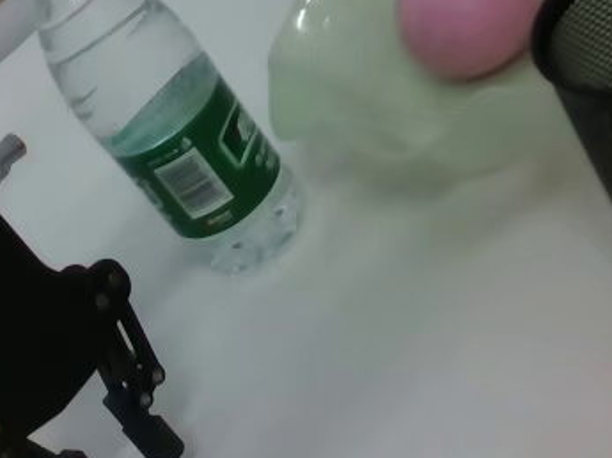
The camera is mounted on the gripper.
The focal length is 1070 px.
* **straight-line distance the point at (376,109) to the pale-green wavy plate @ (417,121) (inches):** 0.8
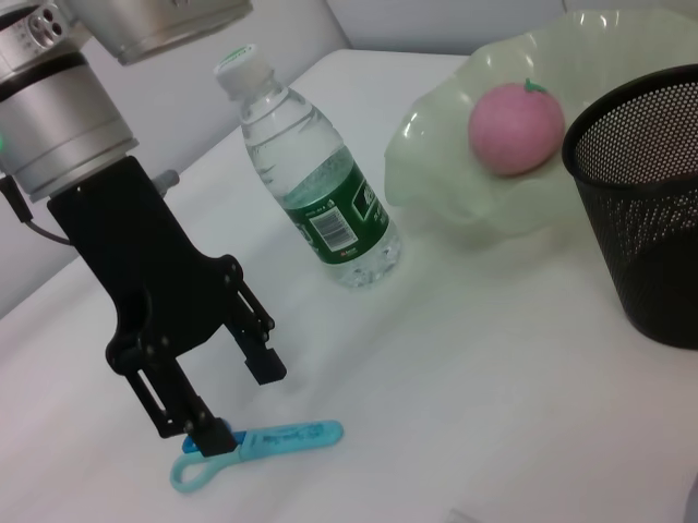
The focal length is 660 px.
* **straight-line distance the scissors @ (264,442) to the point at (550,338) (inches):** 7.0
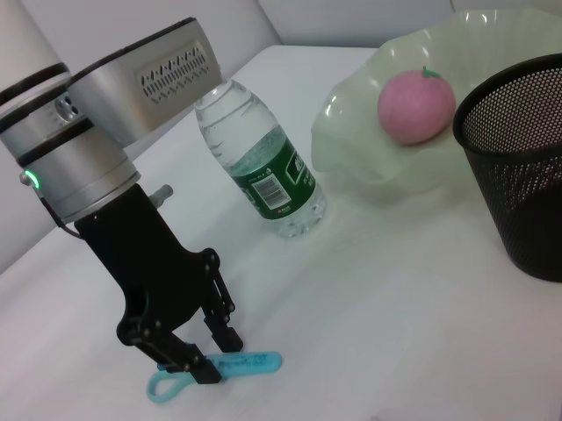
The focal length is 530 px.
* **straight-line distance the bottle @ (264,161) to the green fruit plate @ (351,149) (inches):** 4.0
